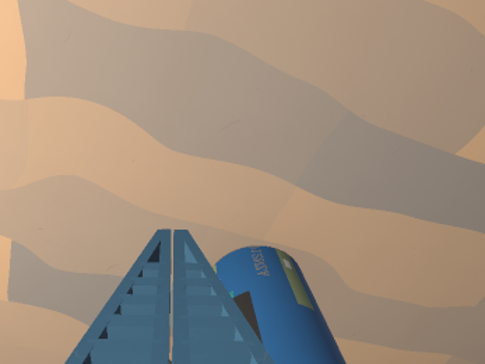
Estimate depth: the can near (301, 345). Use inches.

6.4 in.

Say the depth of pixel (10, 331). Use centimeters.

23.7 cm.

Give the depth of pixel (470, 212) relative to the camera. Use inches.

10.0 in.

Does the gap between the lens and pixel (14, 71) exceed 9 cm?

Yes.

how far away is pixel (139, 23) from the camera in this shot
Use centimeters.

17.4 cm.

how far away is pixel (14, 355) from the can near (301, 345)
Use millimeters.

237 mm.

